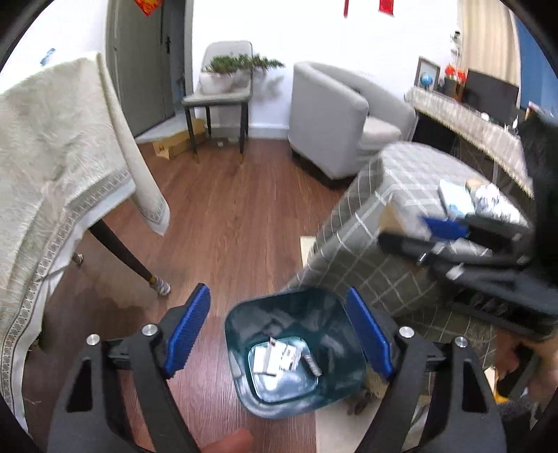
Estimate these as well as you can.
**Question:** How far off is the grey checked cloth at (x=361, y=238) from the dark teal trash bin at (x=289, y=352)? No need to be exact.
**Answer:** 43cm

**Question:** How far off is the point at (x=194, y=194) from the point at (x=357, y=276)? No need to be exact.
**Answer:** 95cm

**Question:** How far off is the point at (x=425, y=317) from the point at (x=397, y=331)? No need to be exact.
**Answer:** 24cm

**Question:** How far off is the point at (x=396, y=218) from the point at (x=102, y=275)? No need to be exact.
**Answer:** 97cm

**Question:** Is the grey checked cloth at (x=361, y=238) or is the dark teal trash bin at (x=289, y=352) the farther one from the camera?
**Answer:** the dark teal trash bin

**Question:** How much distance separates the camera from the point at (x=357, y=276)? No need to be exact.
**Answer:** 30cm

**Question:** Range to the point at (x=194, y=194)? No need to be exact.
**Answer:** 104cm

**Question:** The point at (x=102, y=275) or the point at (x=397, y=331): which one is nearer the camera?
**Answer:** the point at (x=397, y=331)

